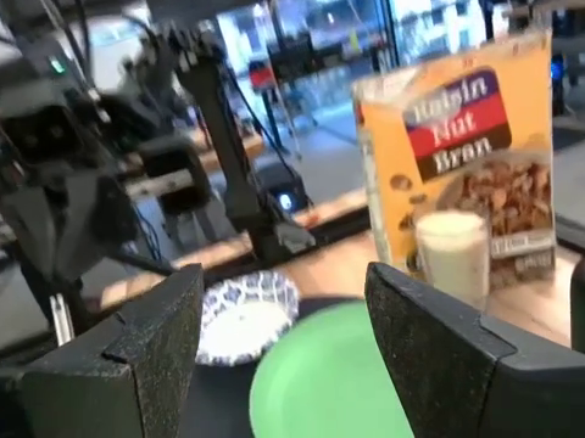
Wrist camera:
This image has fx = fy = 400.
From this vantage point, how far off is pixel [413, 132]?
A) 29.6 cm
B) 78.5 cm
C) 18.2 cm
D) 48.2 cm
D
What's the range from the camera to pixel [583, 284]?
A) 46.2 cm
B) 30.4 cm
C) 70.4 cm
B
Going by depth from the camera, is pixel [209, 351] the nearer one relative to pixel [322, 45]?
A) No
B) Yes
B
